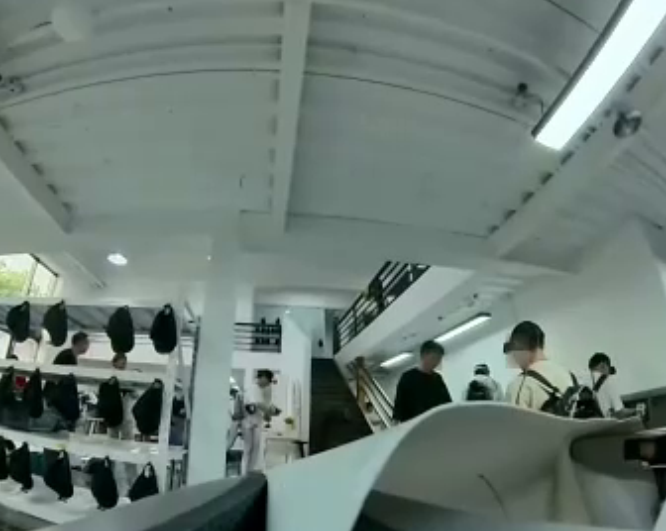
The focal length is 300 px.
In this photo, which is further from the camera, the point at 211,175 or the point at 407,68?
the point at 211,175

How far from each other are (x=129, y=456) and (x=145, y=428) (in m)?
0.173

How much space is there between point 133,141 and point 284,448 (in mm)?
3543

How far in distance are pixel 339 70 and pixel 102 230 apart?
2132 millimetres

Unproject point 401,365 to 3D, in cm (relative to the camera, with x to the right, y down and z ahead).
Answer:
(145.3, 198.9, 599.8)

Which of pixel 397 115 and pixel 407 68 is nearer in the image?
pixel 407 68

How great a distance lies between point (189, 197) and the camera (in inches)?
86.66

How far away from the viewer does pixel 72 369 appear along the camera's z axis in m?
1.129

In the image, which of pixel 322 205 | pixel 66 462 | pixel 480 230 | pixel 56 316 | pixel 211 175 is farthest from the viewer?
pixel 480 230

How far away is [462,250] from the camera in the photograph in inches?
110.40

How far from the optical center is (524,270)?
3.003 metres

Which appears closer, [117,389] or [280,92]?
[117,389]

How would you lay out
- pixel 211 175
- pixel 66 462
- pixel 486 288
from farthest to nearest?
1. pixel 486 288
2. pixel 211 175
3. pixel 66 462

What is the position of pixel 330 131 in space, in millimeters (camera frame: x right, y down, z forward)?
(3, -821, 1856)

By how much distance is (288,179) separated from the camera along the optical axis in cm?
195.6

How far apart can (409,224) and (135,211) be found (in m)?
2.355

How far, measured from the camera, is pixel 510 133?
1.878 metres

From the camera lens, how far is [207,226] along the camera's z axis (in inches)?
90.56

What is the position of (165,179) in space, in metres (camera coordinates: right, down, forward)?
(-1.189, -0.687, 2.004)

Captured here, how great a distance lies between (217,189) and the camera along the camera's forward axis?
2.181 metres

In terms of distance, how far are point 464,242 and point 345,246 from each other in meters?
1.156

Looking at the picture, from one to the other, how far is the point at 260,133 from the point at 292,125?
1.034 feet

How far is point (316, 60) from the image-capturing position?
4.761ft
